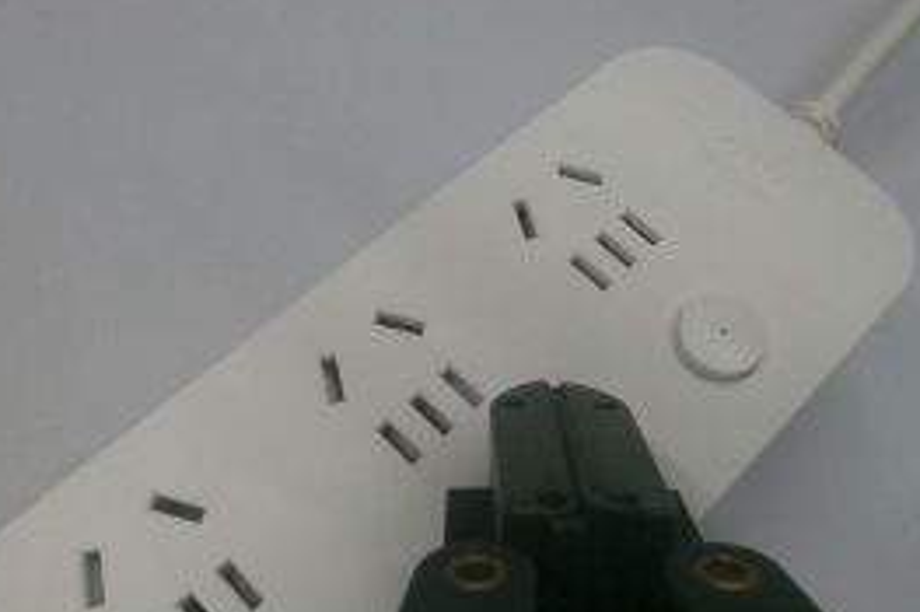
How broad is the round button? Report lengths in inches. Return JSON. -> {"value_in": 0.6}
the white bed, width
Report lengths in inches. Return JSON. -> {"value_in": null}
